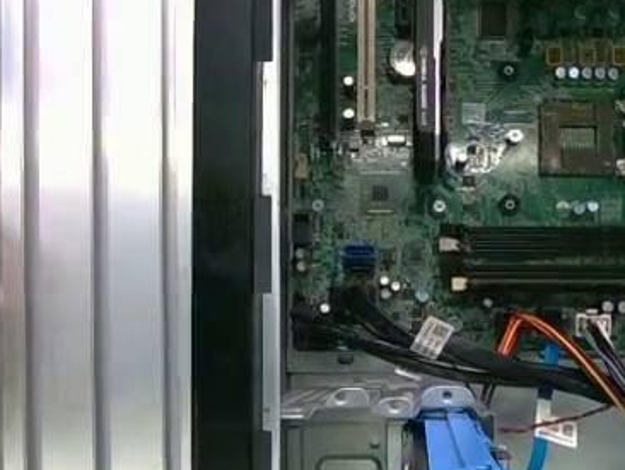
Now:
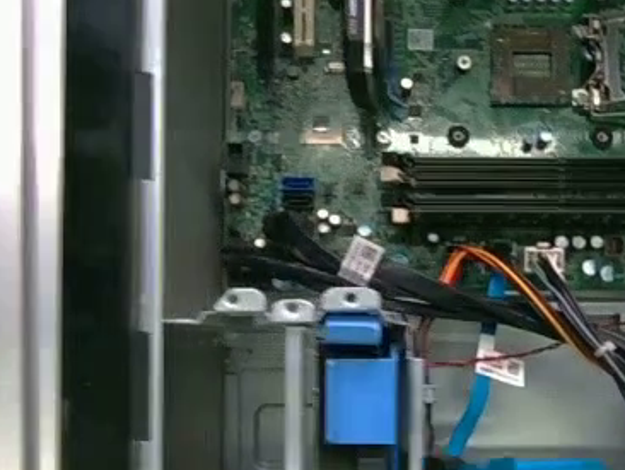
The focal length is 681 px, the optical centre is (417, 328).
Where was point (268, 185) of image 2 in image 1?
[331, 251]
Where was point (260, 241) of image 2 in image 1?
[326, 307]
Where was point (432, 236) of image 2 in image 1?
[487, 301]
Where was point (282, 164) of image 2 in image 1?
[344, 232]
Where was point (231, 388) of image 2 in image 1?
[294, 441]
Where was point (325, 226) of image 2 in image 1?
[386, 292]
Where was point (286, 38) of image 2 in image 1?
[348, 114]
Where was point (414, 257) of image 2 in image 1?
[467, 319]
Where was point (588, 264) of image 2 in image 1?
out of view
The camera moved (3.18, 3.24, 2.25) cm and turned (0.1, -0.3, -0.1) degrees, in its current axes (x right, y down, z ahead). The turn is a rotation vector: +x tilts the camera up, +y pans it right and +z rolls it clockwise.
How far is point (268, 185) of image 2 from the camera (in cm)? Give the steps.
Same point in image 1: (331, 251)
Lens distortion: small
Without the rotation = (331, 251) rotated by (-0.1, 0.3, 0.1) degrees = (335, 252)
Shift in x = 335 - 268 = 67 px
Pixels from centre = 335 - 417 = -82 px
Depth = (focal length · move right - pixels from centre · move ahead) / shift = (681 · 3.18 - (-82) · 2.25) / 67 = (2165.58 - (-184.5)) / 67 = 2350.08 / 67 = 35.1 cm
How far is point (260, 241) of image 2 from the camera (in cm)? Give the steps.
Same point in image 1: (326, 307)
Lens distortion: small
Without the rotation = (326, 307) rotated by (-0.1, 0.3, 0.1) degrees = (330, 308)
Shift in x = 330 - 260 = 70 px
Pixels from centre = 330 - 417 = -87 px
Depth = (focal length · move right - pixels from centre · move ahead) / shift = (681 · 3.18 - (-87) · 2.25) / 70 = (2165.58 - (-195.75)) / 70 = 2361.33 / 70 = 33.7 cm
